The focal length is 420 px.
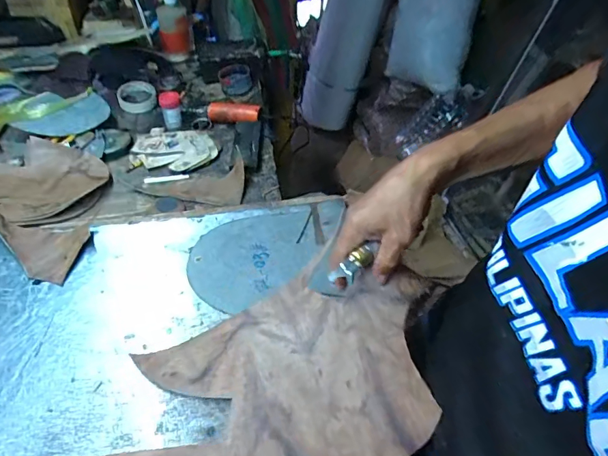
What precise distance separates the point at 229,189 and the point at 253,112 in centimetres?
22.5

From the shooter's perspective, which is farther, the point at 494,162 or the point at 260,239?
the point at 260,239

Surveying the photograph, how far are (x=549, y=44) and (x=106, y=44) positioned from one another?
1.35 meters

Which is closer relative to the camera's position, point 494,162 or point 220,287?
point 494,162

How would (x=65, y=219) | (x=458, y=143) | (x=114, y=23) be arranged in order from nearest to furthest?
1. (x=458, y=143)
2. (x=65, y=219)
3. (x=114, y=23)

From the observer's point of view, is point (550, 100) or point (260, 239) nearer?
point (550, 100)

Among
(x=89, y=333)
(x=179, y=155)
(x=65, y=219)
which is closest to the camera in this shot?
(x=89, y=333)

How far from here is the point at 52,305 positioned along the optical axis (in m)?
0.53

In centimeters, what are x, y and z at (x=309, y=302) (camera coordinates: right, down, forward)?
(0.5, 8.5, 48.5)

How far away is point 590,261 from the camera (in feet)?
0.88

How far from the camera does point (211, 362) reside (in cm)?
47.8

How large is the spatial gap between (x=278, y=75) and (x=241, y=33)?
15.7 centimetres

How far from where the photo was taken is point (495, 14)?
177.0cm

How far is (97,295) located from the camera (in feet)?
1.79

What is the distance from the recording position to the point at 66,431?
42.8cm

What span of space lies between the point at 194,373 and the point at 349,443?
184 millimetres

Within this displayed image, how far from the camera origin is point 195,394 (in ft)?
1.51

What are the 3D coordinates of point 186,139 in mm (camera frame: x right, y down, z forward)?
(-232, -174, 810)

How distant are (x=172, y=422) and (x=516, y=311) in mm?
352

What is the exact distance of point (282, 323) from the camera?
1.597 ft

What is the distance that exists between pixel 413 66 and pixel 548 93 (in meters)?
1.58

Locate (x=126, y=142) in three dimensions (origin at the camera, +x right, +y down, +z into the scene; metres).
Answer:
(-0.352, -0.170, 0.805)

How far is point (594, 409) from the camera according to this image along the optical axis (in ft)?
0.87
